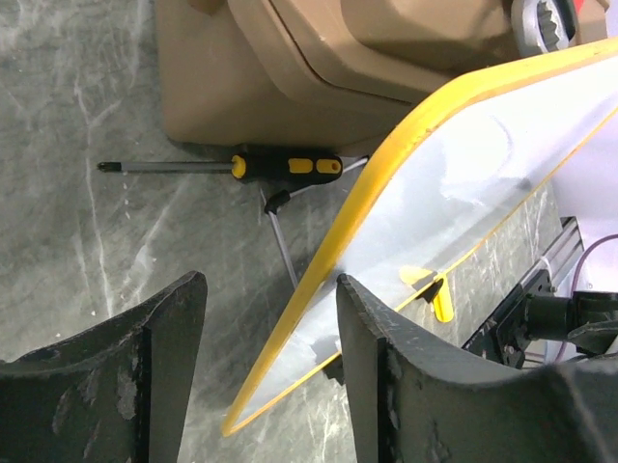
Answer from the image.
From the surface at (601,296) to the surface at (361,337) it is 0.569 metres.
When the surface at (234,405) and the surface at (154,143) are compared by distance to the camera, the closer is the surface at (234,405).
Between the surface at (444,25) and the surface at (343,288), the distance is 0.100 metres.
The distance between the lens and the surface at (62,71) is 0.255 metres.
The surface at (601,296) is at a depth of 0.540 metres.
